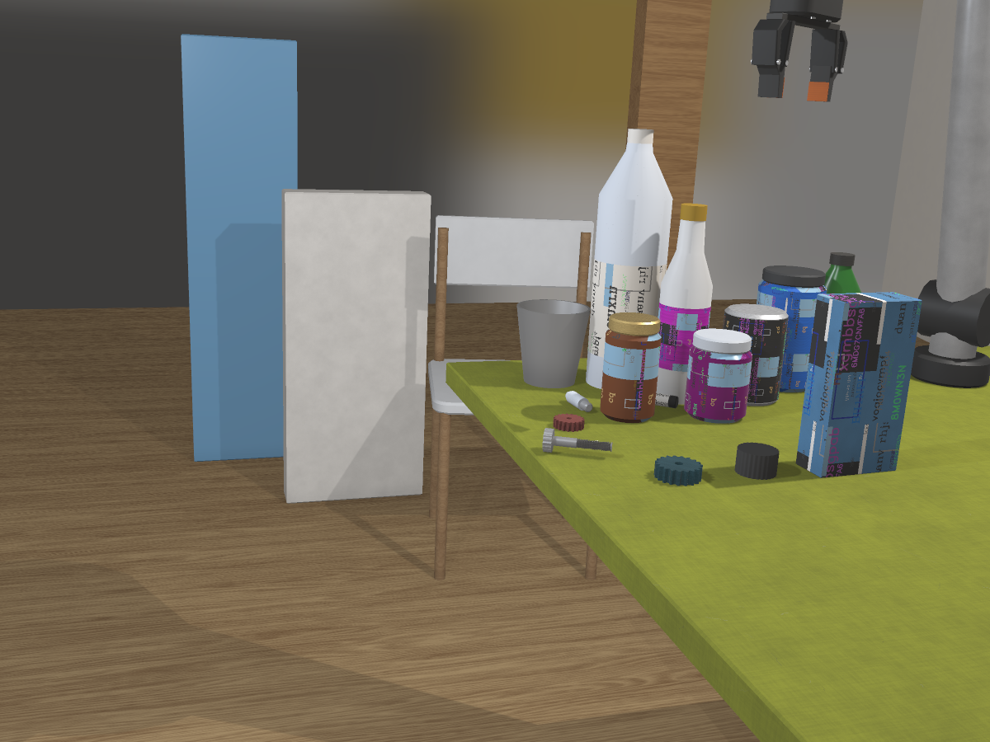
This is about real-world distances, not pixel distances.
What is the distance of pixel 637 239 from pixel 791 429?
0.917ft

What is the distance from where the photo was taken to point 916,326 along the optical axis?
3.308 ft

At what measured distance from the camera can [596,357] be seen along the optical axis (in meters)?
1.285

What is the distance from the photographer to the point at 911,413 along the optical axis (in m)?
1.246

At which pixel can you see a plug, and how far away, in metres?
(578, 401), 1.192 metres

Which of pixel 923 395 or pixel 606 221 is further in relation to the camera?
pixel 923 395

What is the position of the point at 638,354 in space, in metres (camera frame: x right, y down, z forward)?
(0.155, -0.018, 1.133)

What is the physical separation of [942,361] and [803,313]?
23.3 cm

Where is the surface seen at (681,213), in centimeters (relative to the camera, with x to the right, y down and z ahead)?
(21.5, -18.1, 120.6)

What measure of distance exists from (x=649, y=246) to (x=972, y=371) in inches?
18.82

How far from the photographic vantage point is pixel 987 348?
5.268 feet

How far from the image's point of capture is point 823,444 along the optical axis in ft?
3.313

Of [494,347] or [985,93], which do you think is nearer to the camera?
[985,93]

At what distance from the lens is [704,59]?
11.297 feet

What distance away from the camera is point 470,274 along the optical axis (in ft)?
9.178

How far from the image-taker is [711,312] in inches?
234.92

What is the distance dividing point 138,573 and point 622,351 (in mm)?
1816

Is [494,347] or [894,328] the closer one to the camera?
[894,328]

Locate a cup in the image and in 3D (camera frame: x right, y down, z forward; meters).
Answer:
[551,340], at (0.068, -0.036, 1.256)
